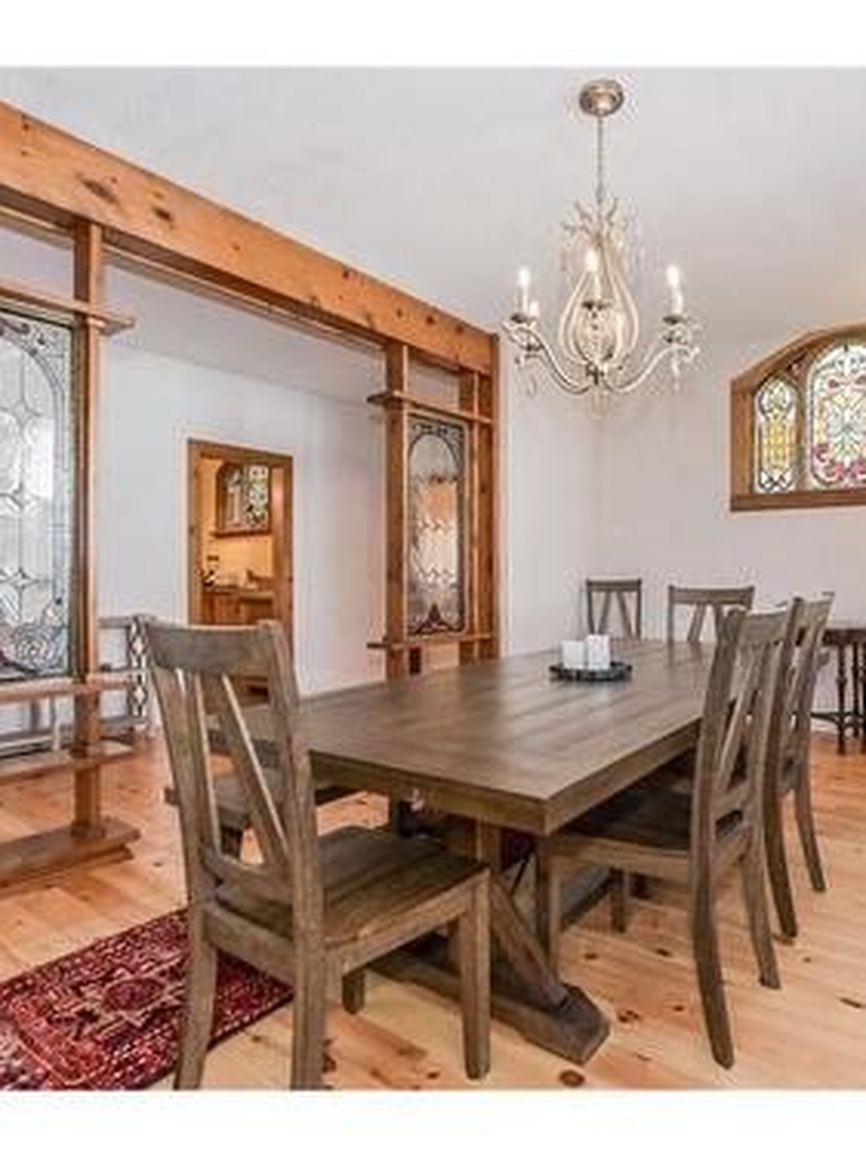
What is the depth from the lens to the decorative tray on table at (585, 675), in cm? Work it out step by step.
Edge pixels: (550, 674), (632, 670)
Actual span parallel to the image plane ~ 25.9 cm
Apparent span = sqrt((632 - 550)**2 + (674 - 670)**2) = 82 px
Focal length ~ 750 px
Distance = focal length * actual span / apparent span = 750 * 25.9 / 82 = 236.9 cm
